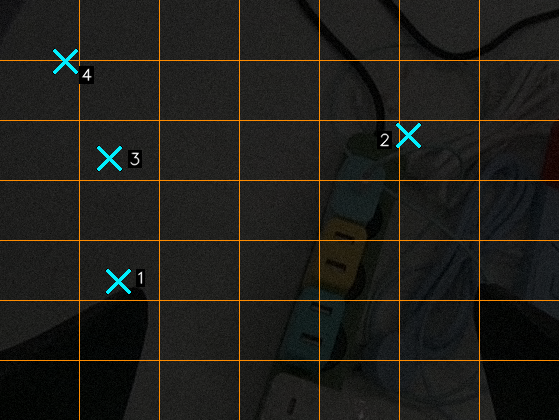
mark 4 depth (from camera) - 0.44 m
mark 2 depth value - 0.44 m
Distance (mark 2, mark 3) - 0.23 m
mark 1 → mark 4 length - 0.18 m
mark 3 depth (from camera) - 0.42 m
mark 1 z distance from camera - 0.39 m
